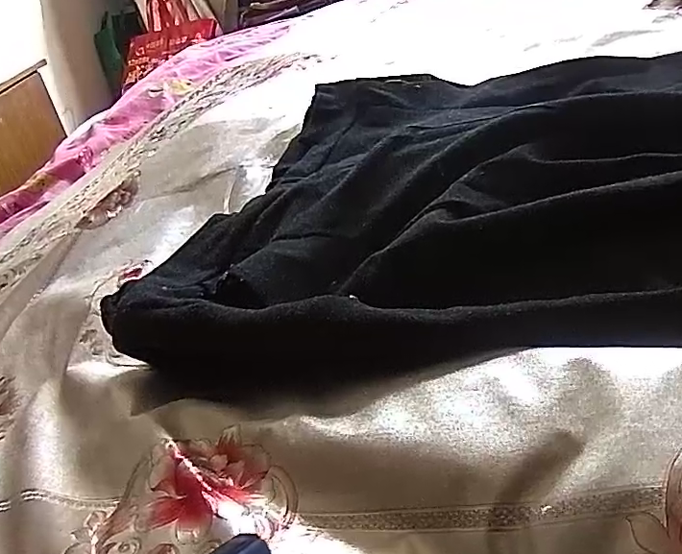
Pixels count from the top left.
**Can you measure the spot at <238, 129> to the spot at <207, 238>?
Options: 95.2 cm | 48.5 cm | 12.6 cm | 24.7 cm**
24.7 cm

**What's the distance between the spot at <610, 171> and the spot at <342, 45>?
Options: 31.4 cm | 65.0 cm**
65.0 cm

**For the spot at <444, 438> and the spot at <207, 238>, which is farther from the camera?
Options: the spot at <207, 238> | the spot at <444, 438>**
the spot at <207, 238>

**Depth reading at the spot at <238, 129>?
Options: 32.2 cm | 62.2 cm**
62.2 cm

**Let me know whether the spot at <342, 45> is farther from the camera than 50 cm.
Options: Yes | No**
Yes

